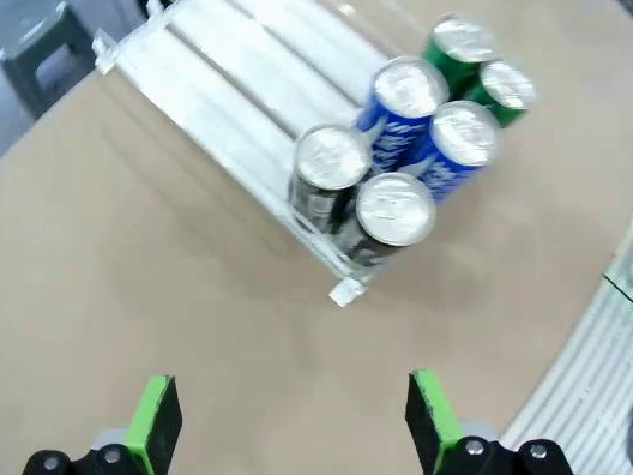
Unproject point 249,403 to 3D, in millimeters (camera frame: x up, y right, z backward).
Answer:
(-150, -59, -368)

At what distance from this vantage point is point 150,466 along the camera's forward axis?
0.331 ft

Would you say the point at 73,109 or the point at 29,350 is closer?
the point at 29,350

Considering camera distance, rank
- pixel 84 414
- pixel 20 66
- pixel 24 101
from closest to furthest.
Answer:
pixel 84 414, pixel 20 66, pixel 24 101

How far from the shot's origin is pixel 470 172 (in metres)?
0.30

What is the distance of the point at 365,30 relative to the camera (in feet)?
1.53

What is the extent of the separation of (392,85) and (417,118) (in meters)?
0.03

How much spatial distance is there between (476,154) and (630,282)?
0.55 m

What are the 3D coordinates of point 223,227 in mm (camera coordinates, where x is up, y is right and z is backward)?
(10, -87, -400)

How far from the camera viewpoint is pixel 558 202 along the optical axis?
1.489 feet

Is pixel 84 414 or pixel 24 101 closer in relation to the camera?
pixel 84 414

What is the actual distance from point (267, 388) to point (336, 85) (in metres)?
0.31

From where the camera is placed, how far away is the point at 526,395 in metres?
0.40

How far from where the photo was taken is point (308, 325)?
390mm

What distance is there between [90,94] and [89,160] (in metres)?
0.08

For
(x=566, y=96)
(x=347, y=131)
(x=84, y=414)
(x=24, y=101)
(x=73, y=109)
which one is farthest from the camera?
(x=24, y=101)

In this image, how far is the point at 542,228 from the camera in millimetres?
443

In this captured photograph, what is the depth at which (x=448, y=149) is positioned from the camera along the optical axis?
285mm

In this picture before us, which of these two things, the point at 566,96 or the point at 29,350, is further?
the point at 566,96

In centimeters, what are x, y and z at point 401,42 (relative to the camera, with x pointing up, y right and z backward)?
(23.0, 10.2, -47.0)

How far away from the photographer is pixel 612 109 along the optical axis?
19.82 inches

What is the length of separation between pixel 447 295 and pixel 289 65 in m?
0.29

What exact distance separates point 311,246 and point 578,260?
12.44 inches
